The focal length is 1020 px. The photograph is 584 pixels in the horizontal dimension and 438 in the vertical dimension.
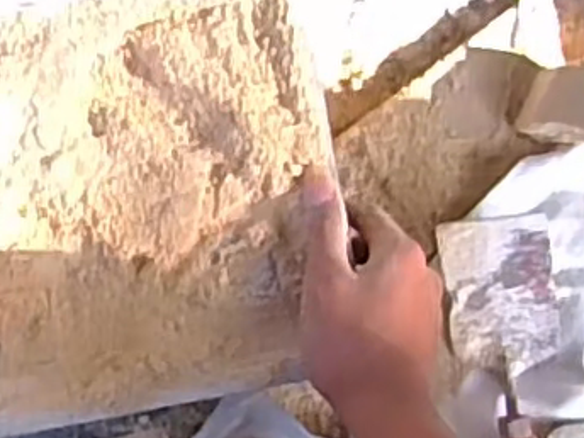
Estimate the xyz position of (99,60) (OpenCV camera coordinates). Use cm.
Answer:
(-10.2, -8.4, 53.4)

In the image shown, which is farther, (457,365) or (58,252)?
(457,365)

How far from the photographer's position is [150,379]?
1.692 ft

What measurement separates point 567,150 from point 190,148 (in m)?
0.28

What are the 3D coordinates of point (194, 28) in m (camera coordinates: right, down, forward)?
(-0.052, -0.102, 0.544)

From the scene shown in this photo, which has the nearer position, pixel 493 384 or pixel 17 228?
pixel 17 228

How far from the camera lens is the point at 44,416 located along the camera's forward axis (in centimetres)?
51.4

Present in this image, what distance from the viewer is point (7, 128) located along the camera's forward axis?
20.38 inches

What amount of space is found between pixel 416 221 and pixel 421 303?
5.31 inches

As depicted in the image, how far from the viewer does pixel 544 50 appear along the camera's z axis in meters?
0.70

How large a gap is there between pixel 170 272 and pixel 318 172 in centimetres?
9.5

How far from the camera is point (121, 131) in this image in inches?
20.67

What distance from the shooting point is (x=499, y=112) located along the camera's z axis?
0.69 metres

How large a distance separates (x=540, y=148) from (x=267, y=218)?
0.24 meters

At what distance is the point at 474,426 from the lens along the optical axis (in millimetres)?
666

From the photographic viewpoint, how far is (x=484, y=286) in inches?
25.84

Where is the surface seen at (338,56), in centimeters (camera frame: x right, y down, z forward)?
(3.1, -11.0, 69.2)

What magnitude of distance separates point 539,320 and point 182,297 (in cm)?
25.8

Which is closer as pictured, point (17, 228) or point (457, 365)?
point (17, 228)

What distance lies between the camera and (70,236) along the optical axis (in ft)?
1.72

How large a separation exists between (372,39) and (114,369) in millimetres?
306
